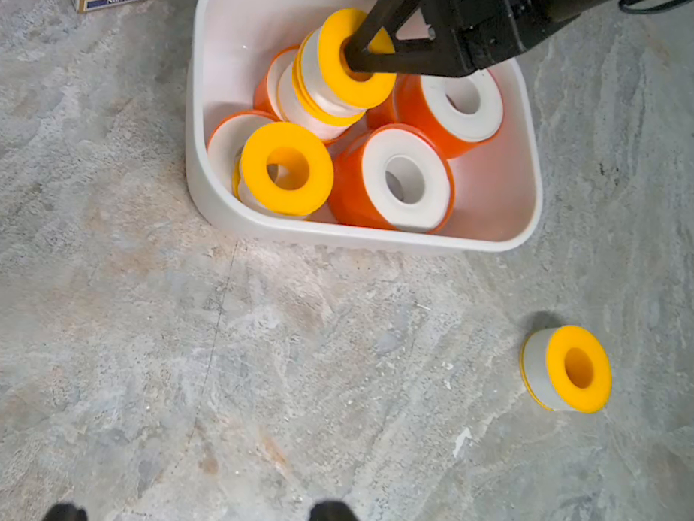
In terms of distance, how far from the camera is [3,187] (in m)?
0.258

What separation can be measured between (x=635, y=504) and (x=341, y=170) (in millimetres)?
326

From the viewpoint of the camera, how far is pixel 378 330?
1.234 feet

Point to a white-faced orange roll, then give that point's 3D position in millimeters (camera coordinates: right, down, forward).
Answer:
[405,176], at (34, -54, 366)

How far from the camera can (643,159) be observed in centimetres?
56.7

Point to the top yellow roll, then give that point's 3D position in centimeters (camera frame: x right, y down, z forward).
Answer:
(338,89), at (-0.8, -10.1, 32.6)

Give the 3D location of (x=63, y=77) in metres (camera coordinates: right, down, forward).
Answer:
(-0.184, -0.113, 0.290)

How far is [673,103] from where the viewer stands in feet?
2.024

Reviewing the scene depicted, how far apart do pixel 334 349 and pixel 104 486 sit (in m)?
0.167

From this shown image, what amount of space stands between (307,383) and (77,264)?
0.165m

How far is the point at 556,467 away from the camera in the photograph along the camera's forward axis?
429mm

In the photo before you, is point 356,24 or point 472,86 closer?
point 356,24

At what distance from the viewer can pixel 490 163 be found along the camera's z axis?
423 millimetres

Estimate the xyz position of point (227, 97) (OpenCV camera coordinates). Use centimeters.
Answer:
(-8.6, -11.0, 35.0)

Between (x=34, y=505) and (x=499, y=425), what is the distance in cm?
31.4

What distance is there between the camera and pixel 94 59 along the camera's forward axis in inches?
11.97

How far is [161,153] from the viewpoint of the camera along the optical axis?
12.49 inches

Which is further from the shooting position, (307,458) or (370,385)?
(370,385)

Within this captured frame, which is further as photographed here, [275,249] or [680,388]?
[680,388]
